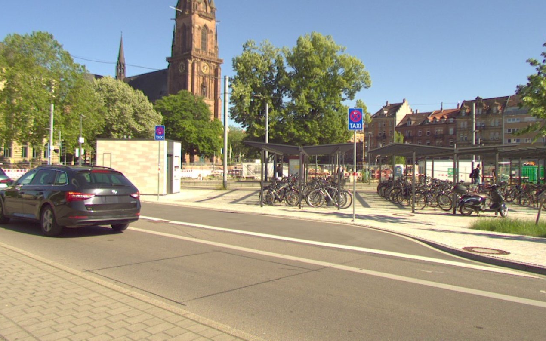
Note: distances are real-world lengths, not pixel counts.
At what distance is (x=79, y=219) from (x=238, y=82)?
55.1 m

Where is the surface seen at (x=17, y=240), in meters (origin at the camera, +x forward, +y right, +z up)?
(8.36, -4.95, -1.32)

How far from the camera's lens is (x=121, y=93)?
239ft

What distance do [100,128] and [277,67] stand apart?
108 ft

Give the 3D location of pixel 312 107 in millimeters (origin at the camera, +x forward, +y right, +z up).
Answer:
(59559, 5431, 8589)

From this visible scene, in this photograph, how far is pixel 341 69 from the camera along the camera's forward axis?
6338cm

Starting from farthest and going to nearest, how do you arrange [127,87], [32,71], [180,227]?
[127,87], [32,71], [180,227]

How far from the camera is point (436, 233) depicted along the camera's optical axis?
10513 mm

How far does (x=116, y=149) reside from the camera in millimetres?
22326

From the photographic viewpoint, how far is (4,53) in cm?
6145

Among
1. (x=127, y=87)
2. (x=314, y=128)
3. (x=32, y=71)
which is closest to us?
(x=314, y=128)

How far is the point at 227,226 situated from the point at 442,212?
9.31 m

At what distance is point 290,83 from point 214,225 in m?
49.0

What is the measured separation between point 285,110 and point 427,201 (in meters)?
47.6

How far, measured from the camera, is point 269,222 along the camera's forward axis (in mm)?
12262

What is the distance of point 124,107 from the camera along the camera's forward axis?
69712 millimetres

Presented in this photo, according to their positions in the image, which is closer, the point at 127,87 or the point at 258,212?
the point at 258,212

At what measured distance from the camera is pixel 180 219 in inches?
509

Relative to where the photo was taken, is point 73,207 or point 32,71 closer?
point 73,207

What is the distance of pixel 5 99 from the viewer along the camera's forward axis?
6129 cm

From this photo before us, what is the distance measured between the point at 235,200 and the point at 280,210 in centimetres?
587

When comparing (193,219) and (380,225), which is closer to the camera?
(380,225)

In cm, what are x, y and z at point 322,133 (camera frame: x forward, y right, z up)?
(5960, 692, 494)
